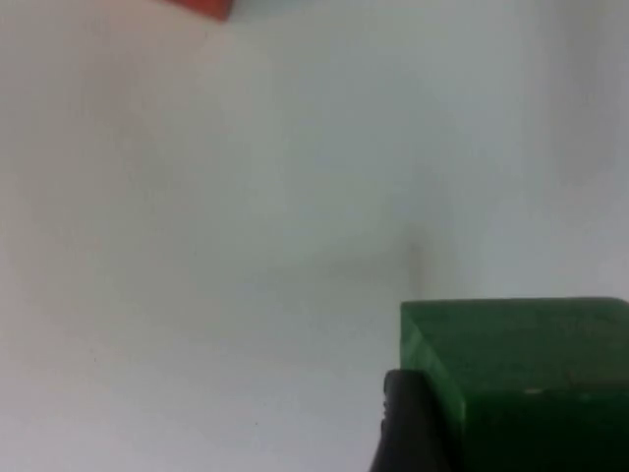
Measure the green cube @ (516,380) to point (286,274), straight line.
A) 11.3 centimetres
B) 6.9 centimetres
A)
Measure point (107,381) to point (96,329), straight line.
1.7 centimetres.
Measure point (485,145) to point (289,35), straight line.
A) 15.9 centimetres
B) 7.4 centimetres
B)
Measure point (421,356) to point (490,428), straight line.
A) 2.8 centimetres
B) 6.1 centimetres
A)
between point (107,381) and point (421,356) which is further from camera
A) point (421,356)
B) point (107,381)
B)
